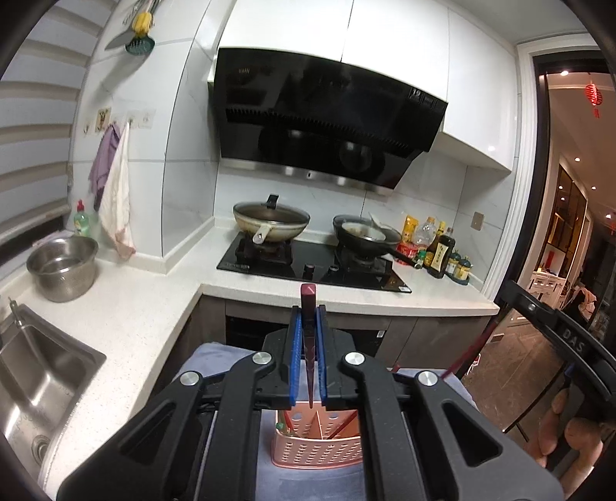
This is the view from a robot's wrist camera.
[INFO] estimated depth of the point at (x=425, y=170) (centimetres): 120.6
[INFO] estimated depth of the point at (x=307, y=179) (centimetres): 118.0
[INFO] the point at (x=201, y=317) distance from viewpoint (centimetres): 73.6
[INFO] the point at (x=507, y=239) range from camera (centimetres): 86.5
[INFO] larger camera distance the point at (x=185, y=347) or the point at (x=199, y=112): point at (x=199, y=112)
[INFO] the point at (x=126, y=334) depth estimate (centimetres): 39.4
